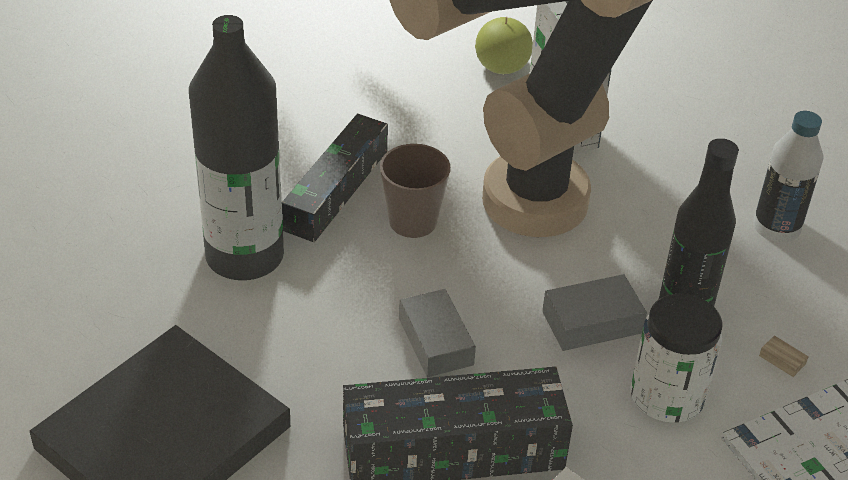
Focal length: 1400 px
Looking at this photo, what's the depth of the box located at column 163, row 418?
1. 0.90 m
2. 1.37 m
2. 1.37 m
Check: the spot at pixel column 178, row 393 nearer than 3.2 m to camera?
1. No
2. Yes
2. Yes
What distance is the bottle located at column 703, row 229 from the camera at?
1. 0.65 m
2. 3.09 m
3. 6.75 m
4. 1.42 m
4. 1.42 m
